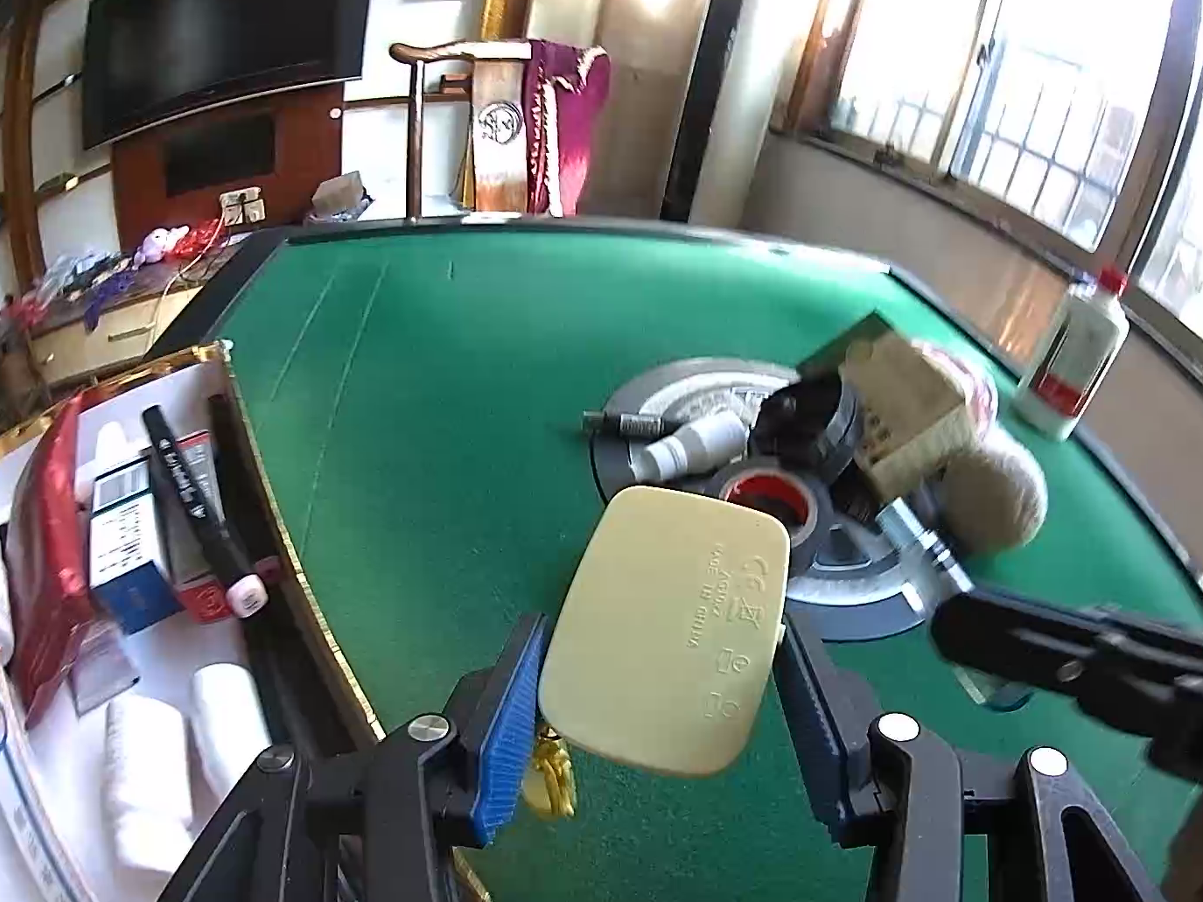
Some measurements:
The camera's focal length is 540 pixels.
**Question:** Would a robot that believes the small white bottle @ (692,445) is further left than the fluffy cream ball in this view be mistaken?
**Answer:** no

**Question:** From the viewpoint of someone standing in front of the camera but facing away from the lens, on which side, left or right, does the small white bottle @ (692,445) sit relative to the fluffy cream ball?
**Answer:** left

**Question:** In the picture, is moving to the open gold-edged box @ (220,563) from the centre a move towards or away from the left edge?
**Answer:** towards

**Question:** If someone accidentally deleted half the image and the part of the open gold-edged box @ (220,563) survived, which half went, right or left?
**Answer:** right

